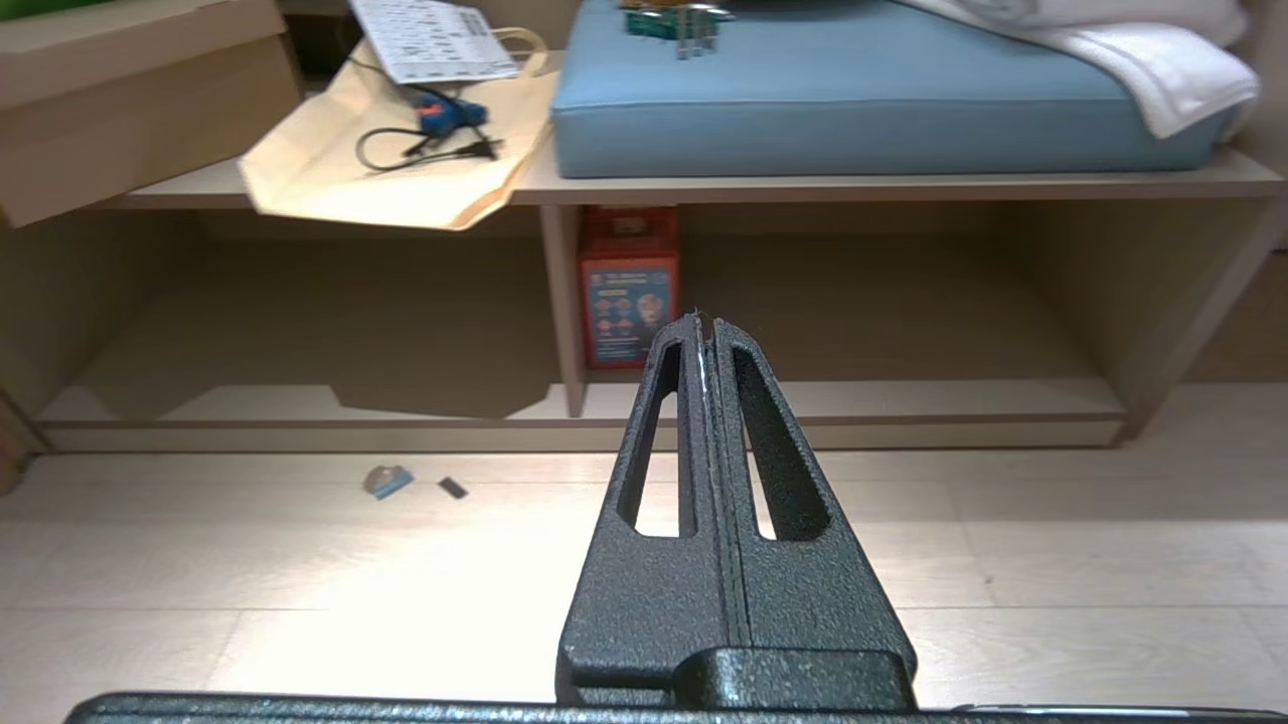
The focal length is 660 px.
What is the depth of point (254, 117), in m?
0.79
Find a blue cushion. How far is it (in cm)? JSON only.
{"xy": [847, 86], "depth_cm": 68.4}
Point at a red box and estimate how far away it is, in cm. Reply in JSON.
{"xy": [628, 259], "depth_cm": 89.8}
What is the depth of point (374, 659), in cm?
75.3
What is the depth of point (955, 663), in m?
0.75
